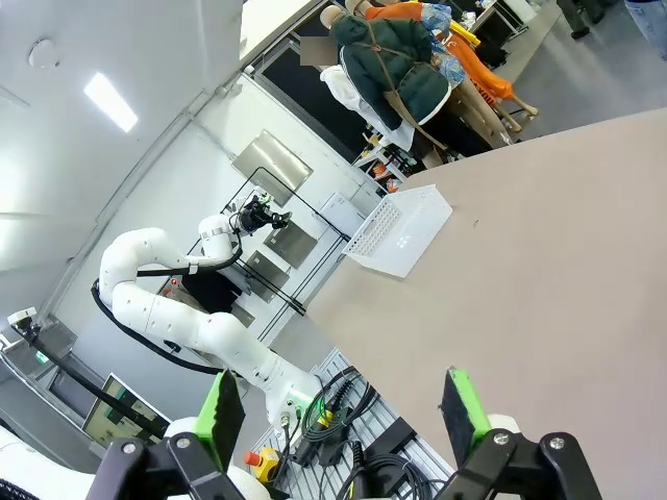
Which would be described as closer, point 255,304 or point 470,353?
point 470,353

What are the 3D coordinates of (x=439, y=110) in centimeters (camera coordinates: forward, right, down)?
(200.3, 59.7, -89.0)

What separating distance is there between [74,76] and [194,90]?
2.010 metres

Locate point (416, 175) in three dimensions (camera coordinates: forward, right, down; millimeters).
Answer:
(1209, 267, -298)

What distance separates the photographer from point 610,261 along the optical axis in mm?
362

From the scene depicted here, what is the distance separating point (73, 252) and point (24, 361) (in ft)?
4.517

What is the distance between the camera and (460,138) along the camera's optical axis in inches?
81.26

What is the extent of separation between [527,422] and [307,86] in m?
4.662

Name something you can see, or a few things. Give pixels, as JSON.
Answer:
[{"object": "basket", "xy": [401, 232]}]

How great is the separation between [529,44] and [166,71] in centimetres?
429.4

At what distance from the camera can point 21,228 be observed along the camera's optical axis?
2166mm

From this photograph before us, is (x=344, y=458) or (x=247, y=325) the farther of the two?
(x=247, y=325)

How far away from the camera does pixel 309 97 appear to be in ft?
14.201

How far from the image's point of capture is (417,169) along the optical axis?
318.7 cm

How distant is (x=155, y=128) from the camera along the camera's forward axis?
11.161 feet

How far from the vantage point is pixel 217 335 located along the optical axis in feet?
2.900

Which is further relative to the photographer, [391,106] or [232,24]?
[232,24]

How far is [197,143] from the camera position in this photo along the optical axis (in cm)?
406.4
